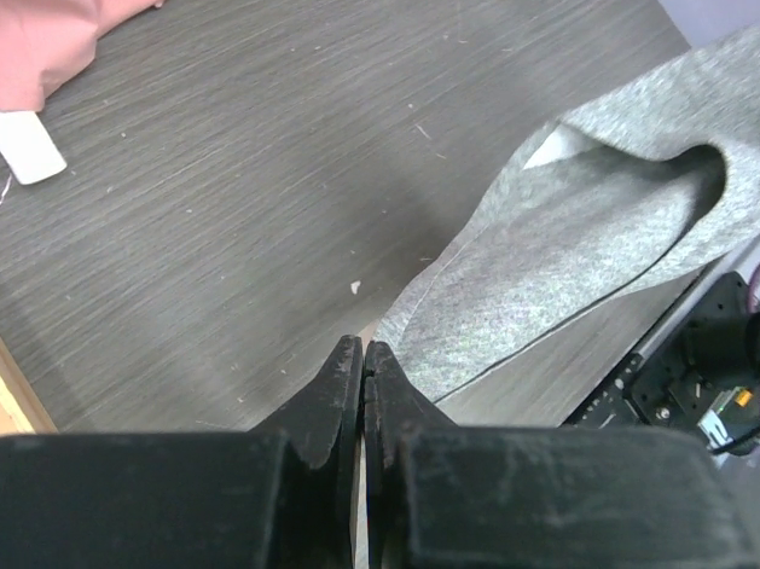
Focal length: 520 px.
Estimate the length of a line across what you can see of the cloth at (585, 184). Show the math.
True span ≈ 7.8 cm
Edges: (553, 121), (640, 290)
Apparent span = √((640 - 553)² + (290 - 121)²) = 190 px
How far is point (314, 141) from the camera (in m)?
0.412
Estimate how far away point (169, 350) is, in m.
0.343
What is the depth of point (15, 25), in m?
0.309
